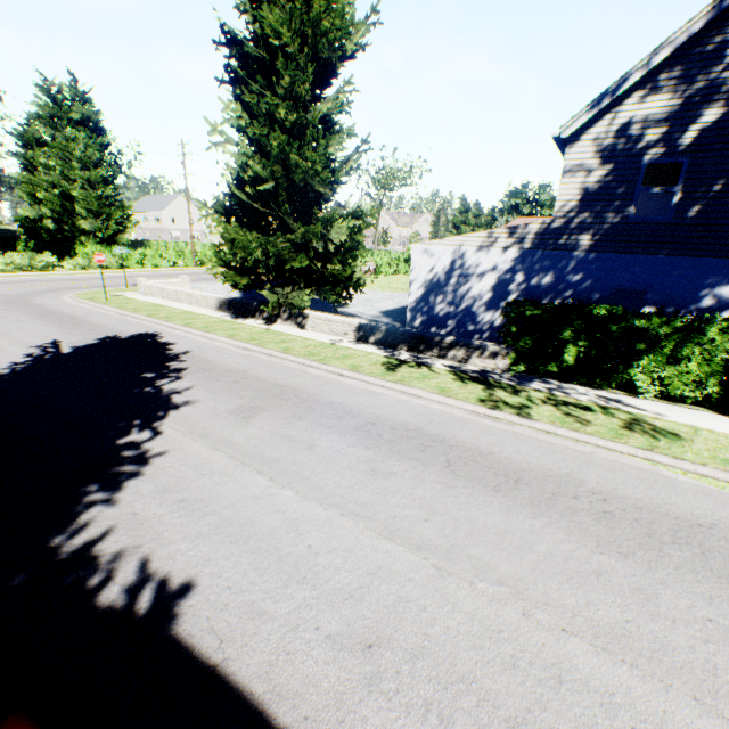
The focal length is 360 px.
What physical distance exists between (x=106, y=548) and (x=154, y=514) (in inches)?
24.3

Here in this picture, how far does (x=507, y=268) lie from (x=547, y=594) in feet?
37.4

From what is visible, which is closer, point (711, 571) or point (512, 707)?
point (512, 707)

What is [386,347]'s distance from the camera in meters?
12.5

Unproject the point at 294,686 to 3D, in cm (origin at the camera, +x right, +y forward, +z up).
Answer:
(-58, 300, -265)

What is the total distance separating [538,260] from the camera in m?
12.5

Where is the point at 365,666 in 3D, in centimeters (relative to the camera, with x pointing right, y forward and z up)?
(0, 316, -262)

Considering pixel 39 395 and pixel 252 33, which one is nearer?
pixel 39 395

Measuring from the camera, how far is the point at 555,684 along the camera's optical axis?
3.10 metres

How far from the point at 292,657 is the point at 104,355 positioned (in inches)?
417

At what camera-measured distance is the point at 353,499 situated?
5.21m

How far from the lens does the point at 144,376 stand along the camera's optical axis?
9.29 metres

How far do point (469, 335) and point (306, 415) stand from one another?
898 centimetres

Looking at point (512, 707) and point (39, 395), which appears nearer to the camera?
point (512, 707)

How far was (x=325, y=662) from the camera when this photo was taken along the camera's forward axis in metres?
3.18

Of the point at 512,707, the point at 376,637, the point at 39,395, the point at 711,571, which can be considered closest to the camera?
the point at 512,707

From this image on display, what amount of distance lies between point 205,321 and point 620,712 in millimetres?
15485

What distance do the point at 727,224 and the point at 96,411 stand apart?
635 inches

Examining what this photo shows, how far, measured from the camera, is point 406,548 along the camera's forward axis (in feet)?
14.5

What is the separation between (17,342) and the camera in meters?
11.5

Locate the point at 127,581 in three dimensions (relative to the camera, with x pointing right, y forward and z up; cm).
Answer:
(-250, 384, -228)

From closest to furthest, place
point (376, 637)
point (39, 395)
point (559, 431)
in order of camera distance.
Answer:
1. point (376, 637)
2. point (559, 431)
3. point (39, 395)

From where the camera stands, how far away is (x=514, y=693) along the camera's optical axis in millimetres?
3025
